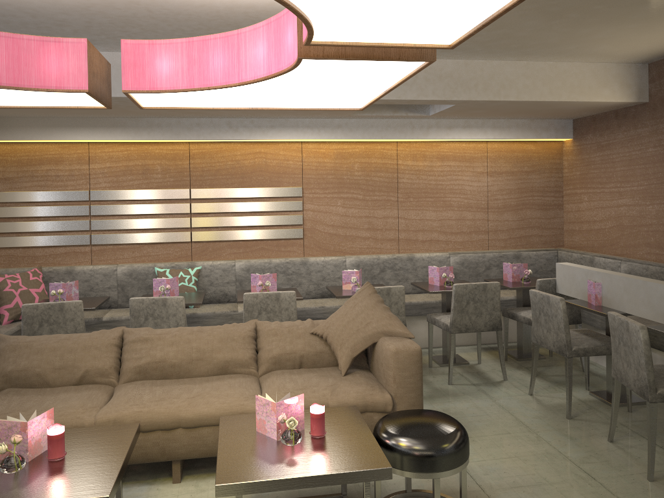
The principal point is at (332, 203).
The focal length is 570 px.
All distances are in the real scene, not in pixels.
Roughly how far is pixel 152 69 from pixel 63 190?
332cm

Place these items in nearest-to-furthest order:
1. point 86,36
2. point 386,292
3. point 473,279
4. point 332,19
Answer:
point 332,19, point 86,36, point 386,292, point 473,279

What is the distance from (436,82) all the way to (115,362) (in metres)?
3.04

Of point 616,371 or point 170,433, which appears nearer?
point 170,433

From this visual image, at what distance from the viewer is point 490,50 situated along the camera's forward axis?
428 centimetres

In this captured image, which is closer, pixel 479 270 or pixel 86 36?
pixel 86 36

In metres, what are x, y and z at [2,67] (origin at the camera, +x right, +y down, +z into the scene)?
(-1.31, -0.54, 2.28)

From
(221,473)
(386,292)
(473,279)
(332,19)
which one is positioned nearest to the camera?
(332,19)

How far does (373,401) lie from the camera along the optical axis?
3028mm

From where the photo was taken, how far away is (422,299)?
211 inches

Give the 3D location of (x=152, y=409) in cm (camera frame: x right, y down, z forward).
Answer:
(-90, 103, 287)

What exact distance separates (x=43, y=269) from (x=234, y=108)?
315cm

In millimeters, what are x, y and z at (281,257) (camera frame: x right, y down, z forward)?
(-491, 526, 5599)

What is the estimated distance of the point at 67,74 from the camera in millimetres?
2388

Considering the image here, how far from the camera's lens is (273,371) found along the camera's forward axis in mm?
3415

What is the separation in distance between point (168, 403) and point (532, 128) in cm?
444

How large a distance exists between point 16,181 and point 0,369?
8.28 ft

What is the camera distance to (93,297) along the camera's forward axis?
4655 mm

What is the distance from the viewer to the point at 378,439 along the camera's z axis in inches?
97.0

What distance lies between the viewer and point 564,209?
20.0 feet

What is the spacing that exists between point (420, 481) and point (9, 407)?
212 centimetres

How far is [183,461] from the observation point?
10.0ft

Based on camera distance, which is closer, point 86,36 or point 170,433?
point 170,433
